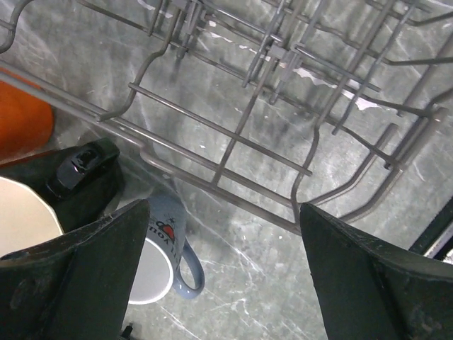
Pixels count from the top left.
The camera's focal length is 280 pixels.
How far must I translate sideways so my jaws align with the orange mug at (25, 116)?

left 17 centimetres

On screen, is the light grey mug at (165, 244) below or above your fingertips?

below

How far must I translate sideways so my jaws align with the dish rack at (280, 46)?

right 4 centimetres

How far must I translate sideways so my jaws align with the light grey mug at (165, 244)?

left 5 centimetres

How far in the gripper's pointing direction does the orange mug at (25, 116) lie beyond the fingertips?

10 centimetres

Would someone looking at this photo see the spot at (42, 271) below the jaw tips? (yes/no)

yes

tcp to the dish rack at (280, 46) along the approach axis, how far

13 centimetres

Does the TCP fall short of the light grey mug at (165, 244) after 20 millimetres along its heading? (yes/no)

no

